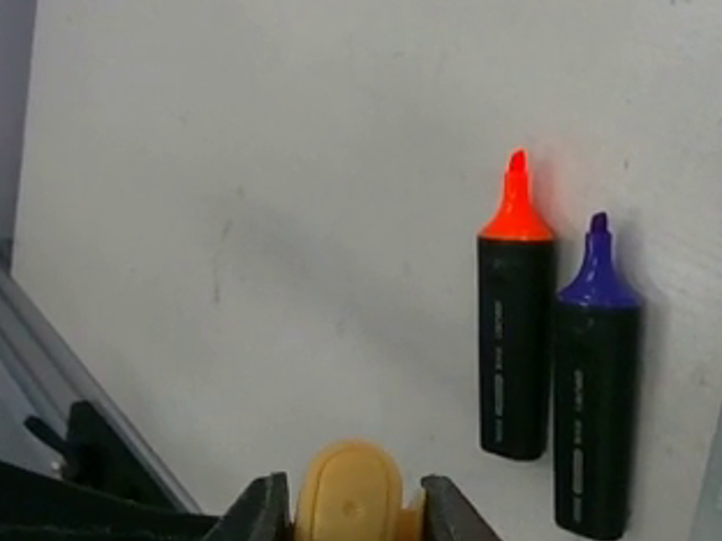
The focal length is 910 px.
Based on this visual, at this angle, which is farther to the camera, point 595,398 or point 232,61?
point 232,61

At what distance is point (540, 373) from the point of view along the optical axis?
290 mm

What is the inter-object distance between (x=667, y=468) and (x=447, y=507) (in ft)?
0.55

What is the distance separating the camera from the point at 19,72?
2.131 ft

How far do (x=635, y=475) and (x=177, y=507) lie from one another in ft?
0.94

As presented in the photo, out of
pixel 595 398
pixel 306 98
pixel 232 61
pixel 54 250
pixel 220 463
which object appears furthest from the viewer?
pixel 54 250

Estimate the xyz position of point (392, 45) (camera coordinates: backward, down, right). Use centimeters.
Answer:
(-34.5, -8.3, 1.2)

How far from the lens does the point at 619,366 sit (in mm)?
263

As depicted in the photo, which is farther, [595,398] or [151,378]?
[151,378]

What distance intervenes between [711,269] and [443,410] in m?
0.12

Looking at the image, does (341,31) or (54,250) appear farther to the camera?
(54,250)

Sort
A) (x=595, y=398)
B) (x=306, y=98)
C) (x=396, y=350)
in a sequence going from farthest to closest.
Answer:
(x=306, y=98) > (x=396, y=350) > (x=595, y=398)

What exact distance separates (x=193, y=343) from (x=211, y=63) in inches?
5.49

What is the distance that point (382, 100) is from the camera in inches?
13.79

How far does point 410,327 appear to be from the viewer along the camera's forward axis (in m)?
0.34

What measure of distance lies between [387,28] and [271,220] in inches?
4.18

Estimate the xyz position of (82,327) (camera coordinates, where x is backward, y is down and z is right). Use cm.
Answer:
(-57.5, 3.6, -17.6)

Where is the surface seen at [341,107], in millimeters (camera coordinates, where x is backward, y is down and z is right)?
(-369, -64, -8)

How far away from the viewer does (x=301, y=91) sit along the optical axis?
0.39 metres

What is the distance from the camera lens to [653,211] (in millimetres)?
264

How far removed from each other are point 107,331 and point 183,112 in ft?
0.52

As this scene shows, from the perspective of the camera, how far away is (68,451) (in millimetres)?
569

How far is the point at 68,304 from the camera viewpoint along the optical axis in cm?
58.9
